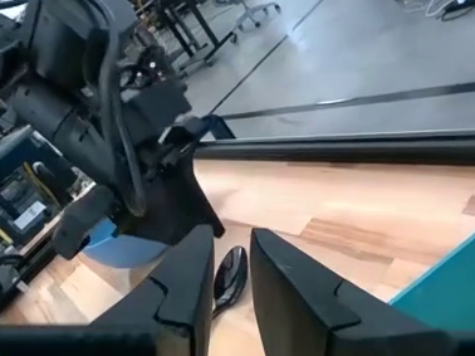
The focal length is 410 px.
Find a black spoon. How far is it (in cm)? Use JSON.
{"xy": [233, 271], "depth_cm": 35.0}
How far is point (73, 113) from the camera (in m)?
0.33
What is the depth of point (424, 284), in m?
0.19
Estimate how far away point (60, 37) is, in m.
0.29
